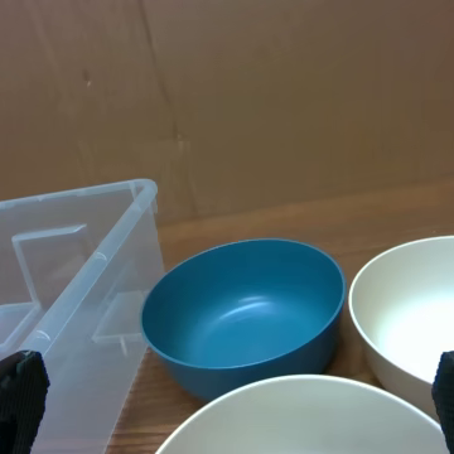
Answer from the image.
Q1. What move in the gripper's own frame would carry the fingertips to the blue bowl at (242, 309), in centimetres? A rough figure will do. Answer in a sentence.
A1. Using the gripper's own axes, the move from the fingertips to the blue bowl at (242, 309) is 1 cm to the right, 17 cm down and 26 cm forward.

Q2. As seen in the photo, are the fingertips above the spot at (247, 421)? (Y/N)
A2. Y.

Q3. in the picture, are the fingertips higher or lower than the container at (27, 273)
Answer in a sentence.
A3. In the picture, the fingertips appear lower than the container at (27, 273).

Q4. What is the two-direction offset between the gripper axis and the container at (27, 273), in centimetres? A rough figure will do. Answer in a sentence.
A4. The sideways and vertical offset from the gripper's axis to the container at (27, 273) is 24 cm to the left and 18 cm down.

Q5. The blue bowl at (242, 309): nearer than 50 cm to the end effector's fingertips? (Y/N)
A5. Y

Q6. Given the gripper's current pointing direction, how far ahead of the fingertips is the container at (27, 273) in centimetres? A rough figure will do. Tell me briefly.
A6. The container at (27, 273): 33 cm.

